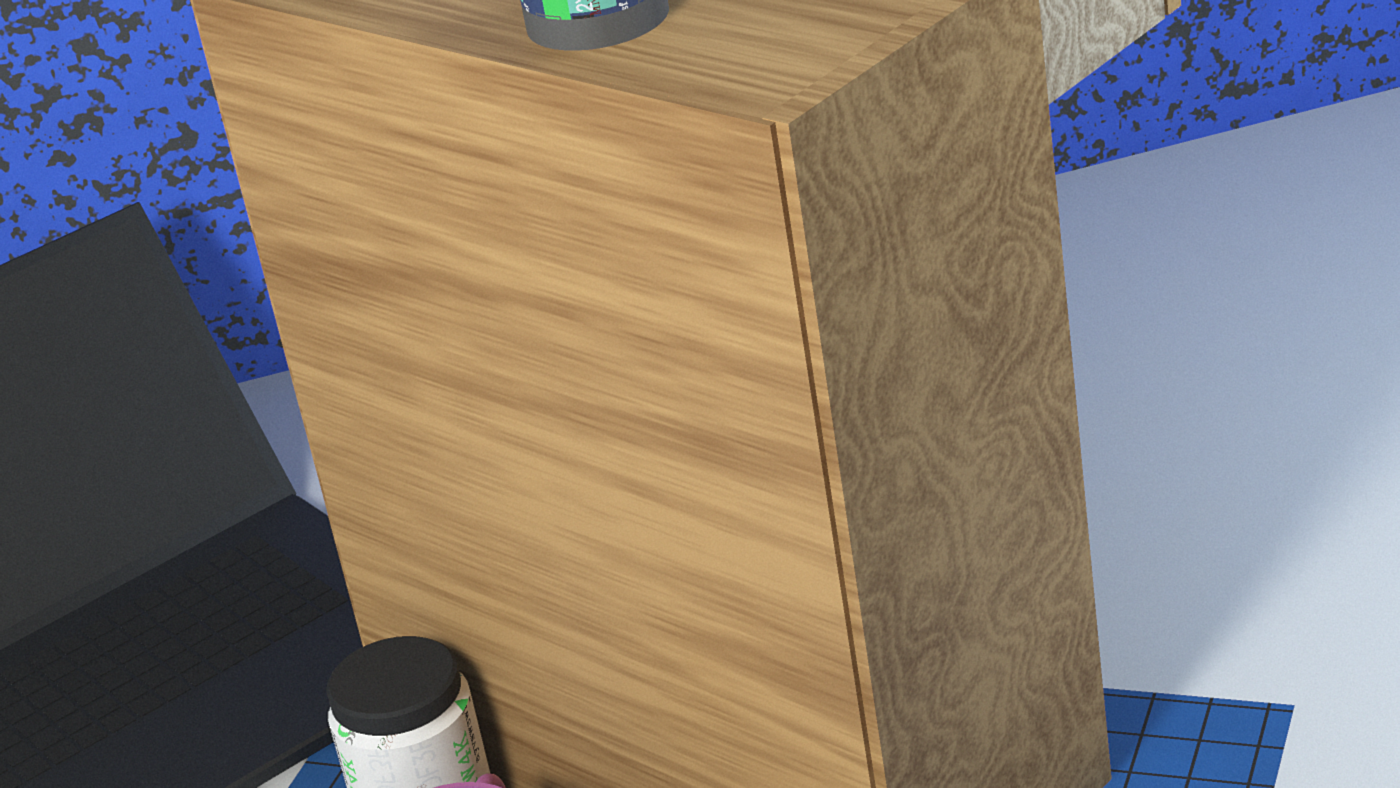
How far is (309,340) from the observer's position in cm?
142.6

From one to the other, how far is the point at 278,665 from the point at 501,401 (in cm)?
38.2

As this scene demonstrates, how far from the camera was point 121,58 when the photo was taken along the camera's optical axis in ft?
6.029

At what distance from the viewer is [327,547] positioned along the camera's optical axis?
1.751m

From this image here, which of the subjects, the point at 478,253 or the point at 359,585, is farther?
the point at 359,585

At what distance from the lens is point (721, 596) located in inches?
51.14

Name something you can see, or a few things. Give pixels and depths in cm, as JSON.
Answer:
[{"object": "jar", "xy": [404, 717], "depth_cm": 142.6}]

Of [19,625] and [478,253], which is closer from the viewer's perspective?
[478,253]

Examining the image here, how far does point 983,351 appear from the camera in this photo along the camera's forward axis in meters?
1.267

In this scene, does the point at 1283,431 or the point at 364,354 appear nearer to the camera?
the point at 364,354

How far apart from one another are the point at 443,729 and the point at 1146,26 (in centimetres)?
51.1

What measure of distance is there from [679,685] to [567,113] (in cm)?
31.6

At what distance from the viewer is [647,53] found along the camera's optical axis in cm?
119.5

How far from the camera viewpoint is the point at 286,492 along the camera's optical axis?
181.1 cm

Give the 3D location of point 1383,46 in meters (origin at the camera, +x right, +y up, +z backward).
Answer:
(0.517, 0.263, -2.074)

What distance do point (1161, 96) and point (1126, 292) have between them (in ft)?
0.723

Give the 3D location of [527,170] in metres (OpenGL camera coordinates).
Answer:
(-0.078, 0.101, -1.235)

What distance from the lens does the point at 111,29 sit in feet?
5.992
